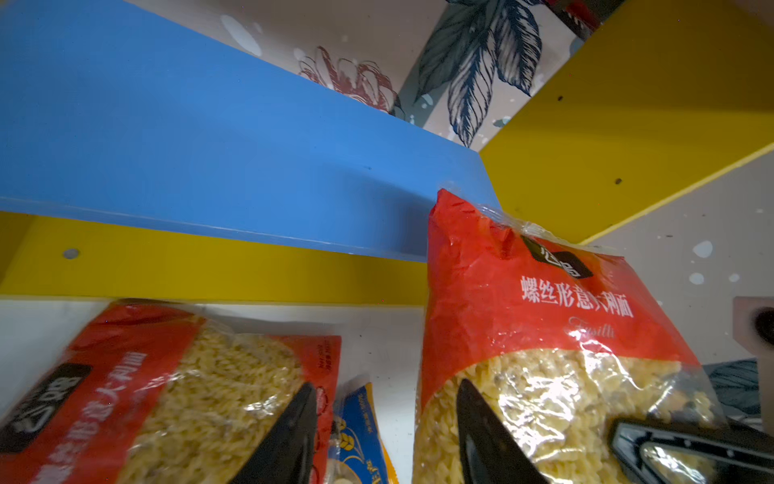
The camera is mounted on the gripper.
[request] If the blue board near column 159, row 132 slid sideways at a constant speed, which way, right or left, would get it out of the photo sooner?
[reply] Left
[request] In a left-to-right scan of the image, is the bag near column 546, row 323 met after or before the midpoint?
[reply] After
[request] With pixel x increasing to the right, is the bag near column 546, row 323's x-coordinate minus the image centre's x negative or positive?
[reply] Positive
